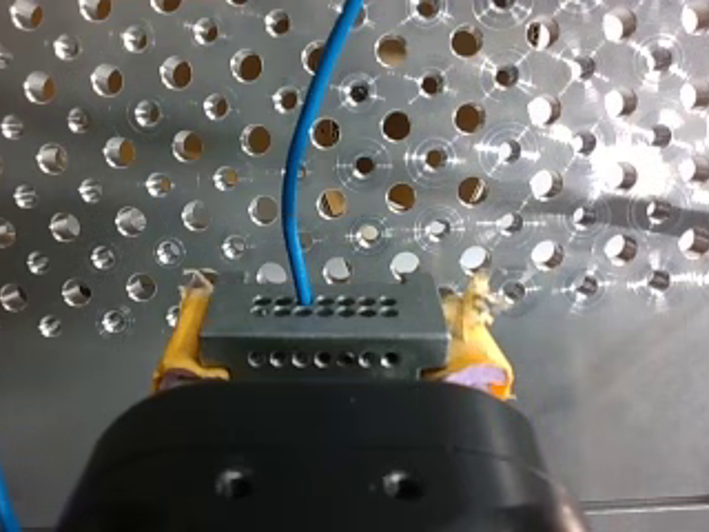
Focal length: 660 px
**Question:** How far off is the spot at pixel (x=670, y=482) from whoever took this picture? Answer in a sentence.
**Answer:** I'd estimate 205 millimeters.

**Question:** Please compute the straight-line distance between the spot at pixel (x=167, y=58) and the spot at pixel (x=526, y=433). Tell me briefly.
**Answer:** roughly 147 millimeters

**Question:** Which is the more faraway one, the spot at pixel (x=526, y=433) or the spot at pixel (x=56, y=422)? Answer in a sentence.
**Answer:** The spot at pixel (x=56, y=422) is further away.

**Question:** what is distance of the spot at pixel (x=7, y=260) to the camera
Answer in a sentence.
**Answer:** That's 197 millimeters.

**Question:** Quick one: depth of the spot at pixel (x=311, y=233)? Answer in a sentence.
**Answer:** It's 193 millimeters away.

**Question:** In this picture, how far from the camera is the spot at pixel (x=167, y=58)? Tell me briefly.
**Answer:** 184 millimeters or so.

